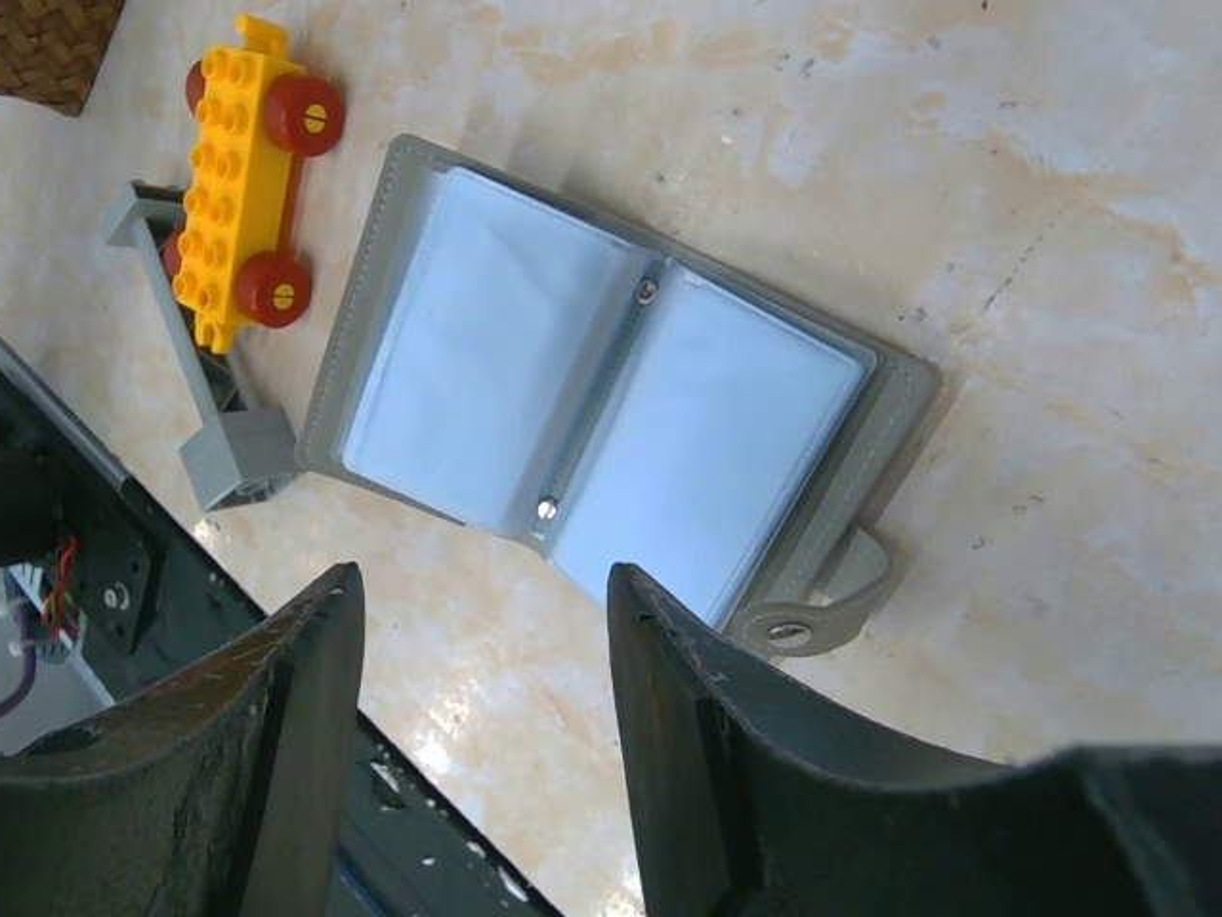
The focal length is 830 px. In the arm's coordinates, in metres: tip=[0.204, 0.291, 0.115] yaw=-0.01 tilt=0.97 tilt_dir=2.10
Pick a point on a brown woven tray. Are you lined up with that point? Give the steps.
Brown woven tray: pixel (16, 48)
Where the gripper would land if it went straight down: (691, 520)
Gap right in the picture ≈ -0.299 m
Gap up in the picture ≈ 0.181 m
Picture right, in the arm's axes = (cos(yaw), sin(yaw)) = (cos(-0.01), sin(-0.01)) = (1.000, -0.010)
Picture up, in the arm's axes = (-sin(yaw), cos(yaw)) = (0.010, 1.000)
Move = gap right × picture right + gap up × picture up = -0.299 × (1.000, -0.010) + 0.181 × (0.010, 1.000) = (-0.297, 0.184) m
Goal = tip + move = (0.204, 0.291) + (-0.297, 0.184) = (-0.093, 0.475) m
Length of the move = √((-0.297)² + 0.184²) = 0.349 m
Lined up (within 0.02 m)? 0.349 ≥ 0.02, so no
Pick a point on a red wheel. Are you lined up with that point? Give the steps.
Red wheel: pixel (302, 106)
Where the gripper would land if it went straight down: (691, 520)
Gap right in the picture ≈ -0.142 m
Gap up in the picture ≈ 0.133 m
Picture right, in the arm's axes = (cos(yaw), sin(yaw)) = (cos(-0.01), sin(-0.01)) = (1.000, -0.010)
Picture up, in the arm's axes = (-sin(yaw), cos(yaw)) = (0.010, 1.000)
Move = gap right × picture right + gap up × picture up = -0.142 × (1.000, -0.010) + 0.133 × (0.010, 1.000) = (-0.141, 0.134) m
Goal = tip + move = (0.204, 0.291) + (-0.141, 0.134) = (0.063, 0.425) m
Length of the move = √((-0.141)² + 0.134²) = 0.195 m
Lined up (within 0.02 m)? 0.195 ≥ 0.02, so no
